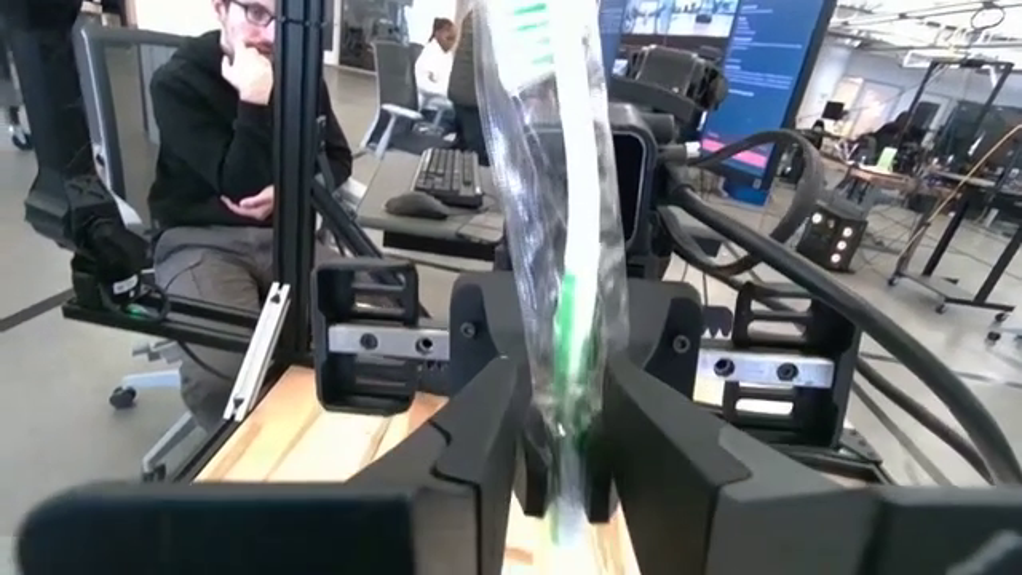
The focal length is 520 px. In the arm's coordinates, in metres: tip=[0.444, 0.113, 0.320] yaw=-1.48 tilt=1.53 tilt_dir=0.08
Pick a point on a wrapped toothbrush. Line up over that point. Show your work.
Wrapped toothbrush: at (561, 320)
Going straight down, the gripper lands at: (561, 377)
Gap right in the image ≈ -0.004 m
Gap up in the image ≈ -0.006 m (measured parallel to the ground, though from here the point appears above the landing spot)
Image right, in the arm's axes = (cos(yaw), sin(yaw)) = (cos(-1.48), sin(-1.48)) = (0.091, -0.996)
Image up, in the arm's axes = (-sin(yaw), cos(yaw)) = (0.996, 0.091)
Move = gap right × image right + gap up × image up = -0.004 × (0.091, -0.996) + (-0.006) × (0.996, 0.091) = (-0.006, 0.003) m
Target = tip + move = (0.444, 0.113) + (-0.006, 0.003) = (0.438, 0.116) m
Length of the move = √((-0.006)² + 0.003²) = 0.007 m
Lined up before the move (within 0.02 m)? 0.007 < 0.02, so yes
